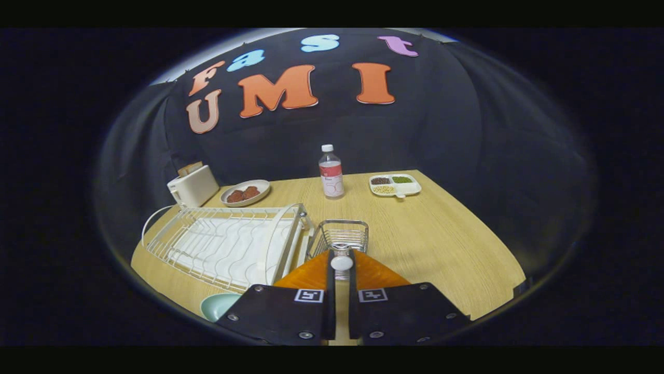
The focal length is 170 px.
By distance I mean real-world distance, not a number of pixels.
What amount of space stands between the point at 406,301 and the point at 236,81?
89.3 cm

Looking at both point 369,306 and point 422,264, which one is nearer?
point 369,306

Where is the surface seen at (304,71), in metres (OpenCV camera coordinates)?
(-0.126, -0.545, 0.490)

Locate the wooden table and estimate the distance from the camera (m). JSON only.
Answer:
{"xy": [441, 243], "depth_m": 0.292}

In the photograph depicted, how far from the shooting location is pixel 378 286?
3.26 inches

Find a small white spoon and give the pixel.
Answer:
(341, 263)

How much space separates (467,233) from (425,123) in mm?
535

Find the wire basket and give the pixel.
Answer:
[340,235]

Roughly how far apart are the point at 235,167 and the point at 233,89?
0.426 m

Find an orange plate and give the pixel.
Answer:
(306,275)

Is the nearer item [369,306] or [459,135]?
[369,306]

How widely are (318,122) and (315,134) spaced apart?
56 millimetres

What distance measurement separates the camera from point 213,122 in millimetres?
567

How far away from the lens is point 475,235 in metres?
0.286

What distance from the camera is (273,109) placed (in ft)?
1.859

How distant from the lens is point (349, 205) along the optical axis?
0.453 meters

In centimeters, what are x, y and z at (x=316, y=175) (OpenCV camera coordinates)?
(-8.5, -8.7, 68.7)

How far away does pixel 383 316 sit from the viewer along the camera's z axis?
52 mm

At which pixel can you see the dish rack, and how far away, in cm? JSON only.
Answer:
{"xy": [229, 243], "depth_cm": 32.6}

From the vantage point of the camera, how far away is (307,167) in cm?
68.0

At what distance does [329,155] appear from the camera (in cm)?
43.0
